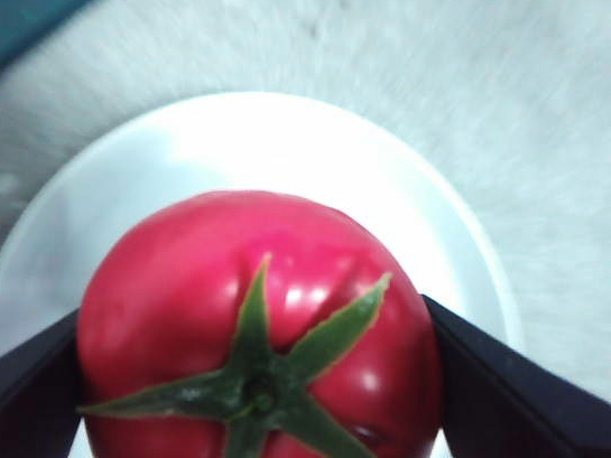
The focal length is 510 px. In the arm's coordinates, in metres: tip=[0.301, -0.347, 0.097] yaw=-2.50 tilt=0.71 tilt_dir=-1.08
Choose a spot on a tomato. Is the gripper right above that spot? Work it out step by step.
Tomato: at (259, 312)
Spot straight below the gripper: (264, 312)
Offset right in the image: about -0.005 m
Offset up in the image: about -0.003 m
Image right, in the arm's axes = (cos(yaw), sin(yaw)) = (cos(-2.50), sin(-2.50)) = (-0.801, -0.598)
Image up, in the arm's axes = (-sin(yaw), cos(yaw)) = (0.598, -0.801)
Move = offset right * image right + offset up * image up = -0.005 * (-0.801, -0.598) + (-0.003) * (0.598, -0.801) = (0.002, 0.005) m
Goal = tip + move = (0.301, -0.347) + (0.002, 0.005) = (0.303, -0.342) m
Distance to move = sqrt(0.002^2 + 0.005^2) = 0.005 m
Lined up (within 0.02 m)? 0.005 < 0.02, so yes
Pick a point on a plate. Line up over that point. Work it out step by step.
Plate: at (117, 188)
Spot straight below the gripper: (264, 312)
Offset right in the image: about -0.049 m
Offset up in the image: about 0.054 m
Image right, in the arm's axes = (cos(yaw), sin(yaw)) = (cos(-2.50), sin(-2.50)) = (-0.801, -0.598)
Image up, in the arm's axes = (-sin(yaw), cos(yaw)) = (0.598, -0.801)
Move = offset right * image right + offset up * image up = -0.049 * (-0.801, -0.598) + 0.054 * (0.598, -0.801) = (0.072, -0.014) m
Goal = tip + move = (0.301, -0.347) + (0.072, -0.014) = (0.373, -0.361) m
Distance to move = sqrt(0.072^2 + (-0.014)^2) = 0.073 m
Lined up before the move (within 0.02 m)? 0.073 >= 0.02, so no
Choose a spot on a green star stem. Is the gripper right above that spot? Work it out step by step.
Green star stem: at (259, 384)
Spot straight below the gripper: (264, 312)
Offset right in the image: about -0.005 m
Offset up in the image: about -0.016 m
Image right, in the arm's axes = (cos(yaw), sin(yaw)) = (cos(-2.50), sin(-2.50)) = (-0.801, -0.598)
Image up, in the arm's axes = (-sin(yaw), cos(yaw)) = (0.598, -0.801)
Move = offset right * image right + offset up * image up = -0.005 * (-0.801, -0.598) + (-0.016) * (0.598, -0.801) = (-0.006, 0.016) m
Goal = tip + move = (0.301, -0.347) + (-0.006, 0.016) = (0.295, -0.331) m
Distance to move = sqrt((-0.006)^2 + 0.016^2) = 0.017 m
Lined up (within 0.02 m)? 0.017 < 0.02, so yes
